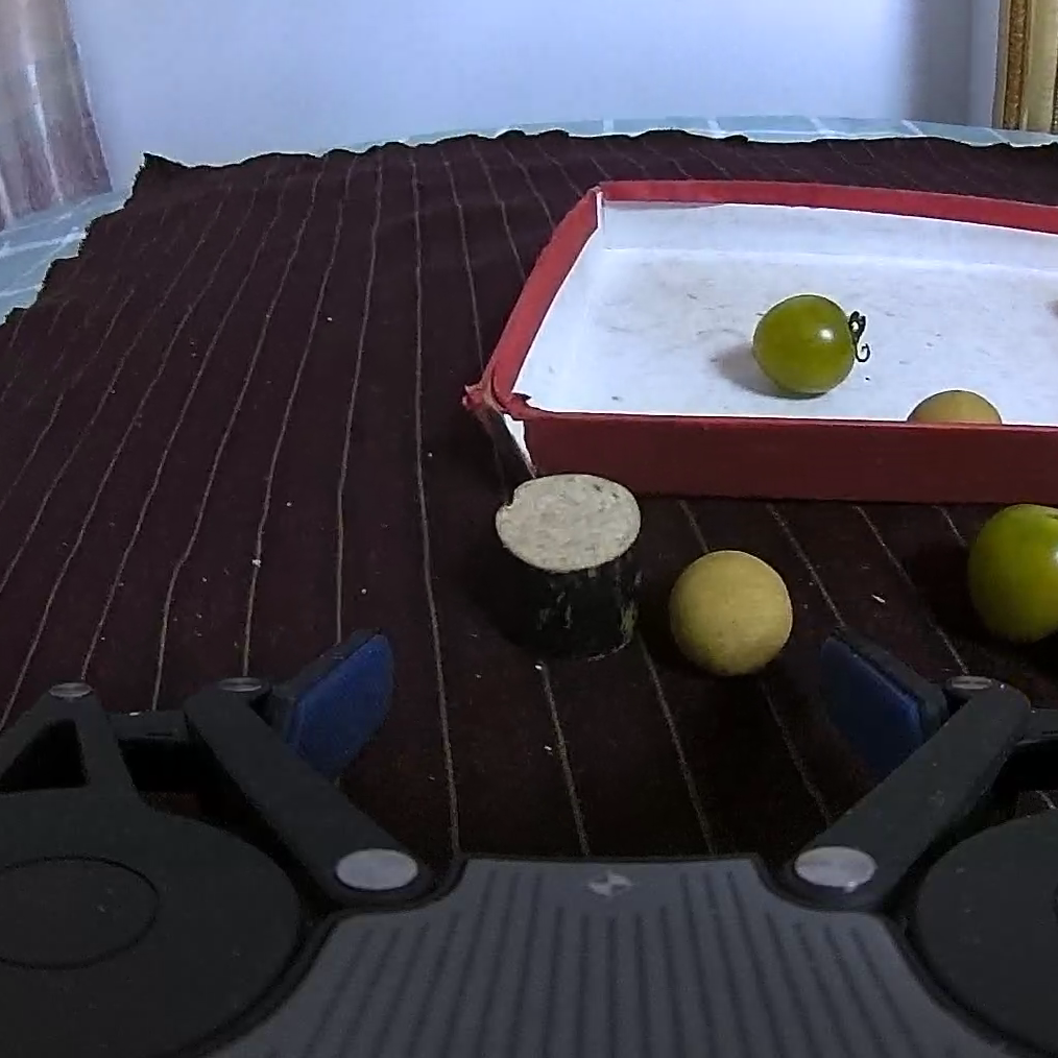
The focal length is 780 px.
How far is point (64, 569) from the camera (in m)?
0.20
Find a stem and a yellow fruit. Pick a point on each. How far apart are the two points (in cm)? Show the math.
Stem: at (858, 327), depth: about 25.2 cm
Yellow fruit: at (728, 611), depth: about 16.3 cm
Offset across the image: about 9.6 cm
Depth offset = 25.2 - 16.3 = 8.9 cm
Straight-line distance = sqrt(offset across the image^2 + depth offset^2) = sqrt(9.6^2 + 8.9^2) = 13.1 cm
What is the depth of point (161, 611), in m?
0.19
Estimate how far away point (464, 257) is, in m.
0.38
